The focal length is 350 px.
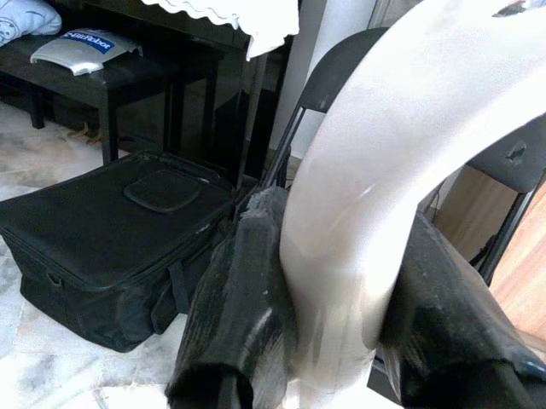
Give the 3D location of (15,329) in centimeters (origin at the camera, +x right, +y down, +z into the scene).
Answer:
(-57.1, 29.7, 77.3)

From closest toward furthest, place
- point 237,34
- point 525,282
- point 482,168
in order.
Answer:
point 482,168
point 237,34
point 525,282

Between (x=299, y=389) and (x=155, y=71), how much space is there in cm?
109.8

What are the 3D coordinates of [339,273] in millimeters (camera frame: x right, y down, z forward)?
(11, 13, 58)

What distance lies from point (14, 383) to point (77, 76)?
68.8 centimetres

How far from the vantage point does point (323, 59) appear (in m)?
0.640

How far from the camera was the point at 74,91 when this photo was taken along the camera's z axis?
0.881m

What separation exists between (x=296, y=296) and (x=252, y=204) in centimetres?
2.2

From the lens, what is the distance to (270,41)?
746mm

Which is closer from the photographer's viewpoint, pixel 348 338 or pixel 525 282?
pixel 348 338

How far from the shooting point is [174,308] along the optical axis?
0.842 m

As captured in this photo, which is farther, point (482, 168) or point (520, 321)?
point (520, 321)

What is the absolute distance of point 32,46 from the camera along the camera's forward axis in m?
0.920

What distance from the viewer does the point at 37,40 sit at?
37.67 inches

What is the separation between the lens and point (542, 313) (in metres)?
0.974

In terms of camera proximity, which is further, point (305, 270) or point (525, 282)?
point (525, 282)

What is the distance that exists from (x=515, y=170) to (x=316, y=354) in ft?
2.188

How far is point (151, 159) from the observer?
1025 mm

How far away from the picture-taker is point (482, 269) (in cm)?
60.4

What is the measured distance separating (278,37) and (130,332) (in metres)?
0.724

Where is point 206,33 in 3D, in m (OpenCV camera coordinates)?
(-0.145, -0.366, 0.775)

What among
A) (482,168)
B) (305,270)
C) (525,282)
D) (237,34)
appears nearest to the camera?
(305,270)
